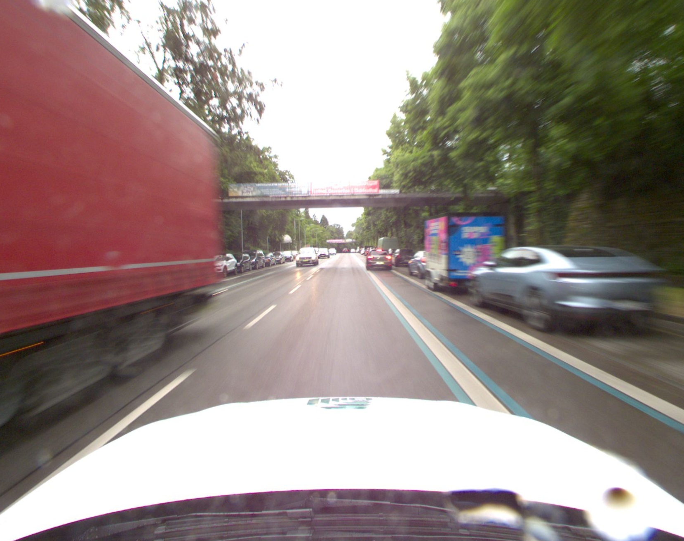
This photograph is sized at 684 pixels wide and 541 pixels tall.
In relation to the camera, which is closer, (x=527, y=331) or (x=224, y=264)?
(x=527, y=331)

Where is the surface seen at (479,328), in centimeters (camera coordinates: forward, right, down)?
(755, 253, 104)

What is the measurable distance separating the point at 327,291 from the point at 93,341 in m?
10.2

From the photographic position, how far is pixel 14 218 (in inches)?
123

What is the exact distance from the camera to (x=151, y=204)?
5458 mm

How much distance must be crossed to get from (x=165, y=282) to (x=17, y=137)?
2.90m

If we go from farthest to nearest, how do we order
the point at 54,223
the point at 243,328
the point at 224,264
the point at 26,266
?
the point at 224,264
the point at 243,328
the point at 54,223
the point at 26,266

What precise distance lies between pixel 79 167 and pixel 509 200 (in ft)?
96.2

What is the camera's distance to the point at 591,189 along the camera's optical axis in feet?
65.2

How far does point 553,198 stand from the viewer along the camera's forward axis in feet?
77.6

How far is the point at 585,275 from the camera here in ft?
21.9

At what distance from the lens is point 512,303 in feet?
27.5

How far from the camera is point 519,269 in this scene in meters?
8.12

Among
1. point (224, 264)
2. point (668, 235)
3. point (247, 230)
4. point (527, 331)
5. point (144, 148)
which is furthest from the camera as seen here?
point (247, 230)

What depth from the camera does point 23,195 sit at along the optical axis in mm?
3220

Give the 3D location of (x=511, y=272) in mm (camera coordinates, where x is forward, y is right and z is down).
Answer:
(8354, 3486, 15)

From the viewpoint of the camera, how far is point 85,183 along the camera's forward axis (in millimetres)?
4029

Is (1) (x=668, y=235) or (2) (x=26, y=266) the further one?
(1) (x=668, y=235)

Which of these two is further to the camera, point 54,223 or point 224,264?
point 224,264

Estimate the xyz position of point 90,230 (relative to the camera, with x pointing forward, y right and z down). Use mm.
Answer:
(4098, -2633, -421)

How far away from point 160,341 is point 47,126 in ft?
10.7

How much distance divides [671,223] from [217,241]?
663 inches

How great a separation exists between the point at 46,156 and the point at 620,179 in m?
22.9
